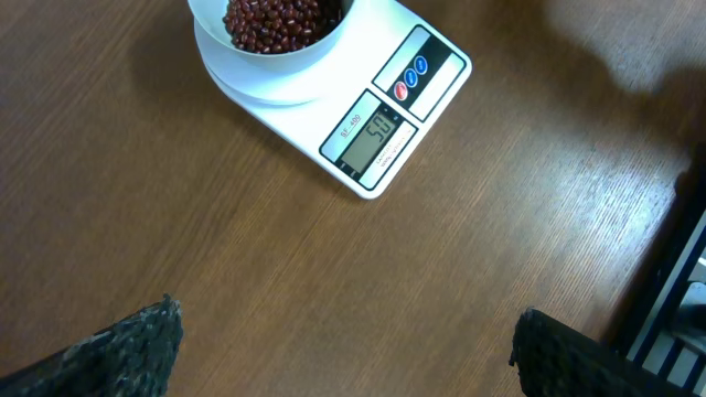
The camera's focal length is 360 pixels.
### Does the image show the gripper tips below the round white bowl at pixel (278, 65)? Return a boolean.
True.

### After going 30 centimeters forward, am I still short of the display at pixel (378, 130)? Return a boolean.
False

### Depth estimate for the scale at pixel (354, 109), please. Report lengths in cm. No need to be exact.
30 centimeters.

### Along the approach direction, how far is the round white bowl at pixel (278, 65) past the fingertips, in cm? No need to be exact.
20 centimeters.

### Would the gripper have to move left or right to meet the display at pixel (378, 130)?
Right.

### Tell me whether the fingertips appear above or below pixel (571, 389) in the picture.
Above.

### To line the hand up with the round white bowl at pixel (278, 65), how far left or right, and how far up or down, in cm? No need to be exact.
Left by 5 centimeters; up by 5 centimeters.

